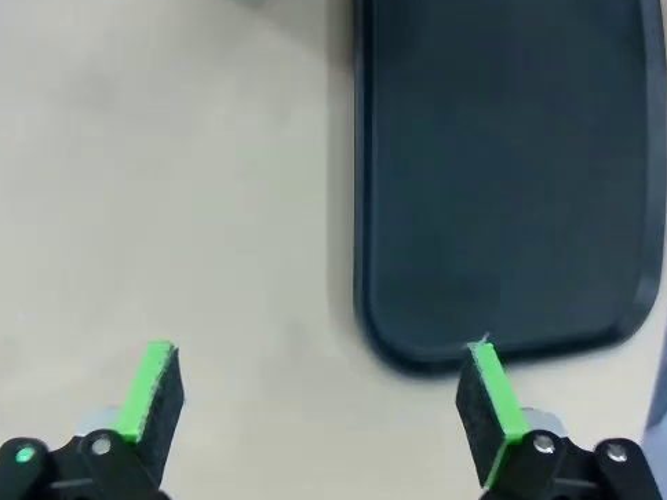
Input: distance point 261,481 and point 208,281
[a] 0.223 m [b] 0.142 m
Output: b
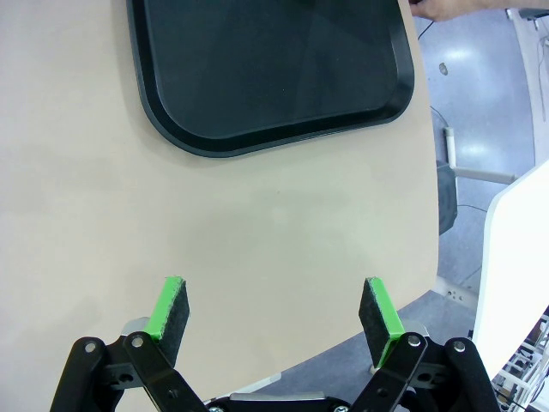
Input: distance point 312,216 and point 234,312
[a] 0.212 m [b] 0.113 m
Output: b
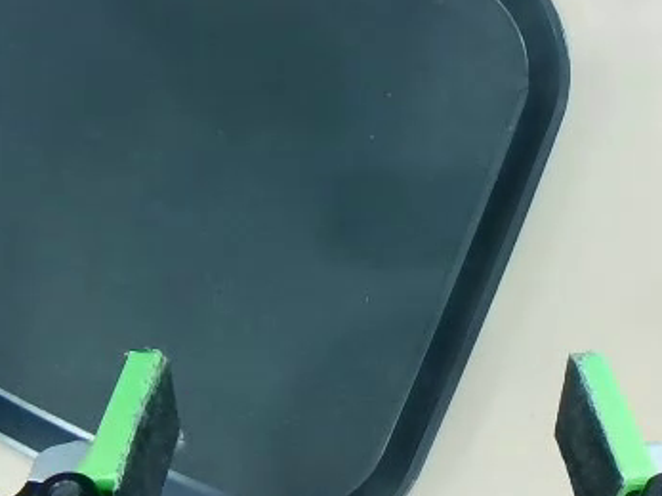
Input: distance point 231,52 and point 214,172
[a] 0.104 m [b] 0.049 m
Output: b
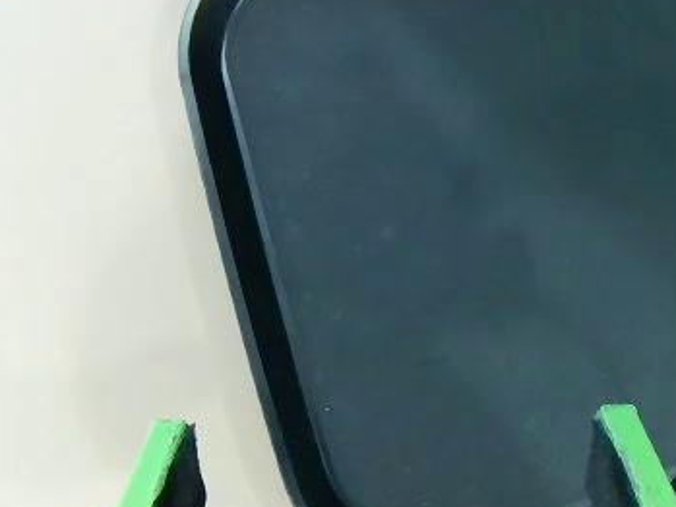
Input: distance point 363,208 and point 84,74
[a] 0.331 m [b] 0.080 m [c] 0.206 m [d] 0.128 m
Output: d
